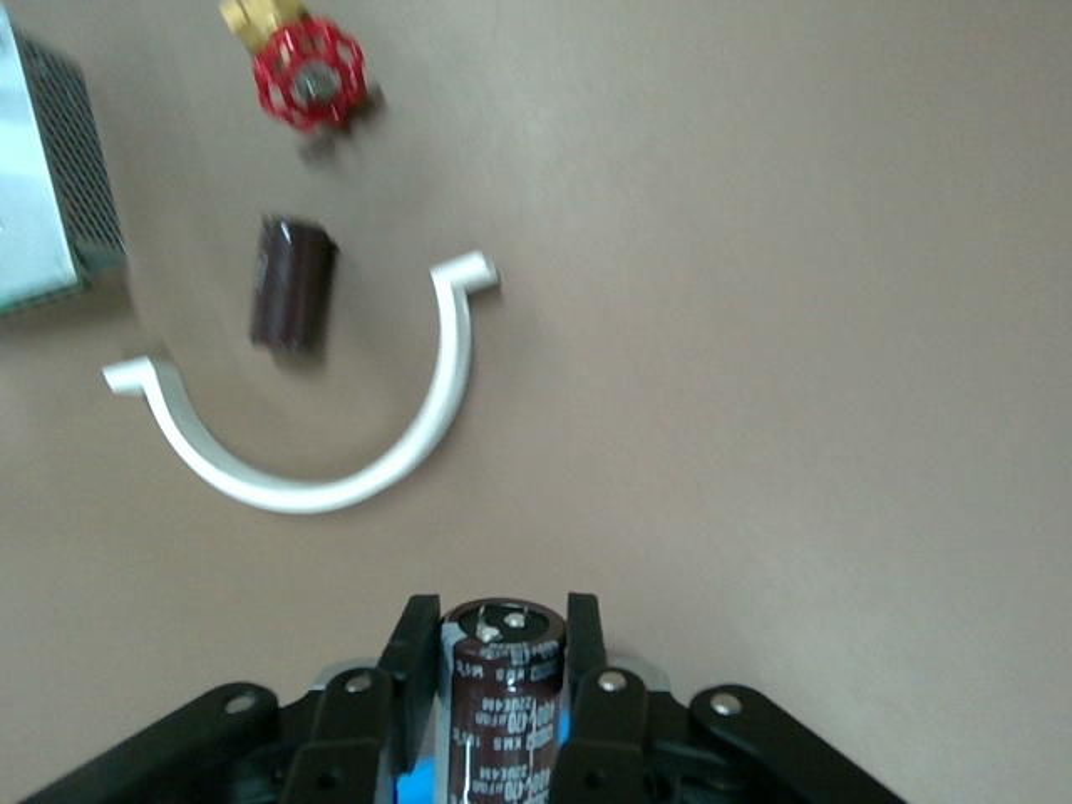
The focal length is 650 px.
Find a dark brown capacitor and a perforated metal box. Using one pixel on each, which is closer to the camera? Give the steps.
Dark brown capacitor: pixel (498, 700), depth ≈ 13.5 cm
Perforated metal box: pixel (42, 185), depth ≈ 30.1 cm
Comparison: 13.5 < 30.1
Answer: dark brown capacitor
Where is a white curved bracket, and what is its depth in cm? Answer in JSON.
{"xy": [312, 496], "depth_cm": 30.8}
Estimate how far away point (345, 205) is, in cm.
32.2
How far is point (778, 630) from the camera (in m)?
0.306
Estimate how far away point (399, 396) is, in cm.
32.2
